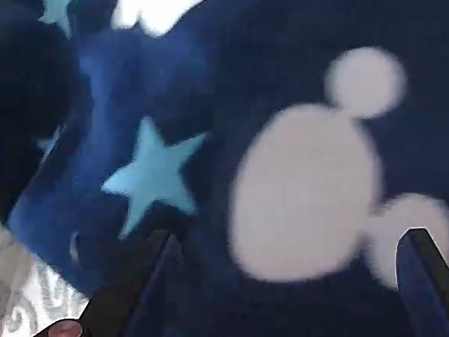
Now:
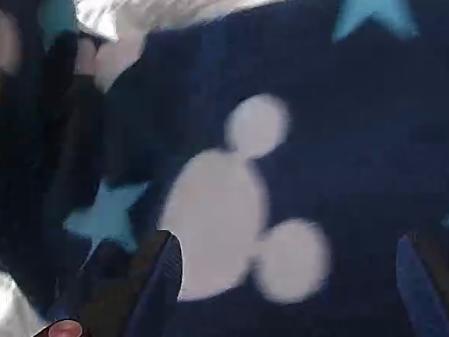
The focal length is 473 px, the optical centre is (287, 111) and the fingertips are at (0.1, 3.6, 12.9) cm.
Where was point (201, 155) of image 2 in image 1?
[291, 109]
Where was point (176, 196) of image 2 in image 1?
[257, 155]
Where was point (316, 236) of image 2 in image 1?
[442, 214]
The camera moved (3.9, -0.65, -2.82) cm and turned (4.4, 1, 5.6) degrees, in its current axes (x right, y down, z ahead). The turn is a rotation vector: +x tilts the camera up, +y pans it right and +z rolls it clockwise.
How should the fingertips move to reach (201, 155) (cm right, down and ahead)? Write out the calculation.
Same point in image 1: (291, 109)
Lens distortion: small
With the camera's turn undone = (291, 109) rotated by (-4.4, -1, -5.6) degrees = (284, 145)
Parallax in x = 284 − 201 = 83 px
Pixels from centre = 284 − 287 = -3 px
Depth = (focal length × move right − pixels from centre × move ahead) / parallax = (473 × 3.9 − (-3) × (-2.82)) / 83 = (1844.7 − 8.46) / 83 = 1836.24 / 83 = 22.1 cm
Right of the camera = (x − centre x) × depth / focal length = (201 − 287) × 22.1 / 473 = -4.0 cm
Down from the camera = (y − centre y) × depth / focal length = (155 − 111) × 22.1 / 473 = 2.1 cm
From the fingertips = (right, down, depth) − fingertips = (-4.0, 2.1, 22.1) − (0.1, 3.6, 12.9) = (-4.1, -1.5, 9.2) cm
Between the fingers? no
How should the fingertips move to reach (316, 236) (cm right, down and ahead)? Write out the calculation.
Same point in image 1: (442, 214)
Lens distortion: significant, but it mostly cancels in the depth
With the camera's turn undone = (442, 214) rotated by (-4.4, -1, -5.6) degrees = (447, 236)
Parallax in x = 447 − 316 = 131 px
Pixels from centre = 447 − 287 = 160 px
Depth = (focal length × move right − pixels from centre × move ahead) / parallax = (473 × 3.9 − 160 × (-2.82)) / 131 = (1844.7 − (-451.2)) / 131 = 2295.9 / 131 = 17.5 cm
Right of the camera ≈ 1.1 cm
Down from the camera ≈ 4.8 cm
From the fingertips = (right, down, depth) − fingertips = (1.1, 4.8, 17.5) − (0.1, 3.6, 12.9) = (1.0, 1.2, 4.6) cm
Between the fingers? no
